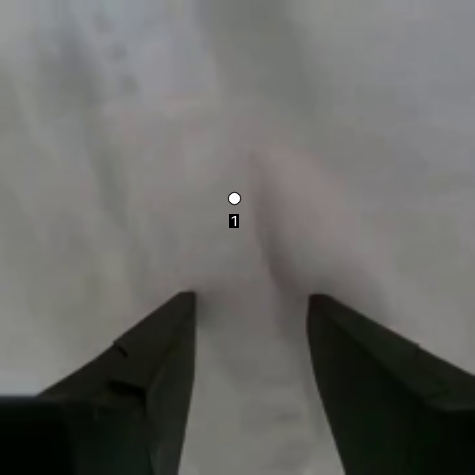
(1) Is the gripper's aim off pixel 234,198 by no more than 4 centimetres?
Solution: yep
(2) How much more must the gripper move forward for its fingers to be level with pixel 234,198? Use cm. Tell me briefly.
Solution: Along the tool axis, pixel 234,198 sits beyond the tool tip by 1.8 centimetres.
